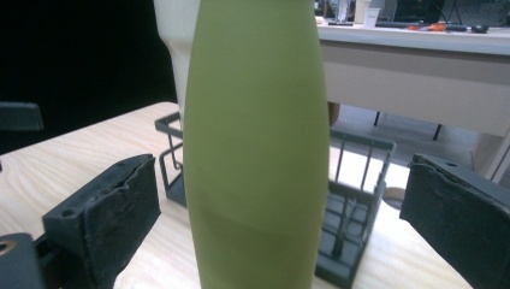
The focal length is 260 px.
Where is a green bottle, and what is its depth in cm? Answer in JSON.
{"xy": [258, 134], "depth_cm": 9.0}
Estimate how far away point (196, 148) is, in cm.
10.1
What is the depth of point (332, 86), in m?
1.542
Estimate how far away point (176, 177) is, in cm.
33.1
